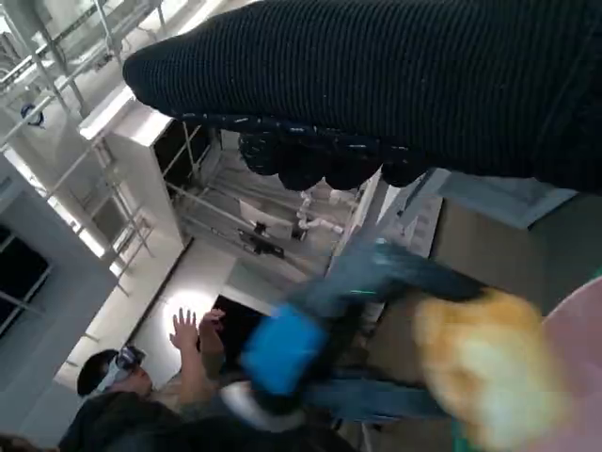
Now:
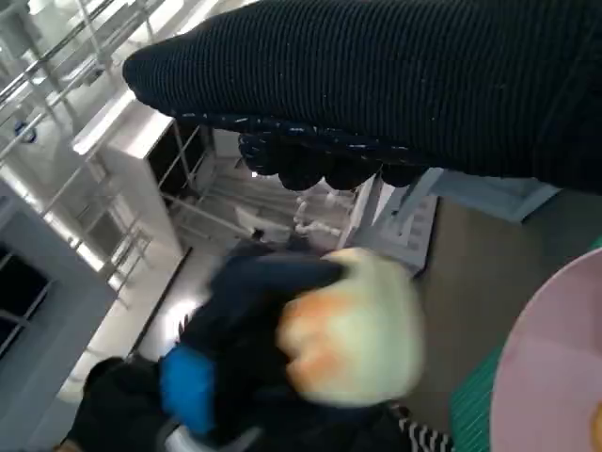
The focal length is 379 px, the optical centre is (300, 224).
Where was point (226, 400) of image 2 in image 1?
moved
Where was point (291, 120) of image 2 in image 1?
on the gripper
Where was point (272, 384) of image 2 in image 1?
moved
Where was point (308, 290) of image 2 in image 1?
moved
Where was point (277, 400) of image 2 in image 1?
moved
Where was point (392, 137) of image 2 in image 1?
on the gripper
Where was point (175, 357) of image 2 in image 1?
moved
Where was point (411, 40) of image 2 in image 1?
on the gripper
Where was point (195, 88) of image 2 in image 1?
on the gripper
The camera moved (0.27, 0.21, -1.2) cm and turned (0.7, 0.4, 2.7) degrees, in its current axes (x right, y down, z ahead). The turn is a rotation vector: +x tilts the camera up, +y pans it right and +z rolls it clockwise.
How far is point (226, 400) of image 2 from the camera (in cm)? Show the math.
Same point in image 1: it moved, so can't triangulate
Depth by eye ~ 16.7 cm
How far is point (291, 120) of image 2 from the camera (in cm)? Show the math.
Same point in image 1: it moves with the camera, so can't triangulate
Depth by eye ~ 8.1 cm
